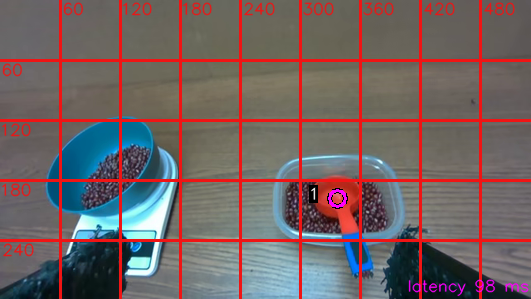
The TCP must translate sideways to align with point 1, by 10.6 centimeters to the right.
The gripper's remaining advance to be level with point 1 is 25.7 centimeters.
